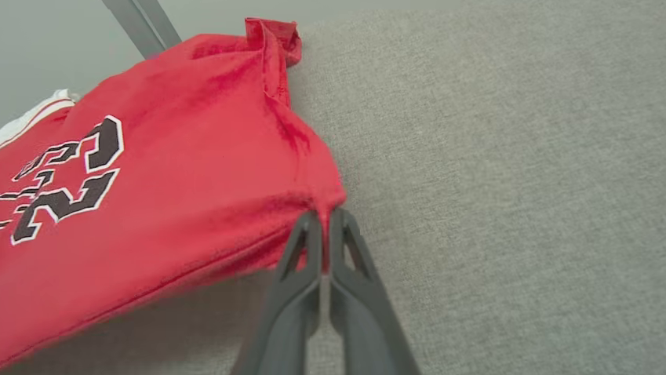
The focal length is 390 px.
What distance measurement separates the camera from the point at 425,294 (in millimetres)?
178

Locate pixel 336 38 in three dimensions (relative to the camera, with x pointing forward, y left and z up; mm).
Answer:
(338, -3, 129)

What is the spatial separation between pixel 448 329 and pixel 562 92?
160 millimetres

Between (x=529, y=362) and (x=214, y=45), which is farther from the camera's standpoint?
(x=214, y=45)

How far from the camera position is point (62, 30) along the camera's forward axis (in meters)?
0.616

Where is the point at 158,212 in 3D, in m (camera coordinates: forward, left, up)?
(0.193, 0.089, -0.013)

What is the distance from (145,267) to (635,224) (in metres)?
0.215

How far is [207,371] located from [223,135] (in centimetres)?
13.0

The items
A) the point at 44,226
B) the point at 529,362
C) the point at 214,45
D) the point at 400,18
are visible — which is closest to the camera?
the point at 529,362

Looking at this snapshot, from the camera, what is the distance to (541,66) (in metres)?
0.252

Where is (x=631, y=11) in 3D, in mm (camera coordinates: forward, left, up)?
(271, -204, 121)

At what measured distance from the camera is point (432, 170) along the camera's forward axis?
8.60 inches

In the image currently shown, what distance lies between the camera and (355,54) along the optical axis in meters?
0.313

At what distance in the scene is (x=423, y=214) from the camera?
0.203 metres

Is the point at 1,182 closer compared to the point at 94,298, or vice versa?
the point at 94,298

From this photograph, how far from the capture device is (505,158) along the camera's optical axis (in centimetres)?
21.3

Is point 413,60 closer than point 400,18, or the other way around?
point 413,60

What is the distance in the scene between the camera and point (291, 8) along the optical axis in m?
0.656

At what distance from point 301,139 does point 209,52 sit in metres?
0.148

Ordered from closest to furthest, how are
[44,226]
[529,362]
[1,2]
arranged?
[529,362], [44,226], [1,2]

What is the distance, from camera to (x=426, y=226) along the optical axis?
0.650ft

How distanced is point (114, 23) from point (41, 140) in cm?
39.8

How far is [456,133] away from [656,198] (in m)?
0.098
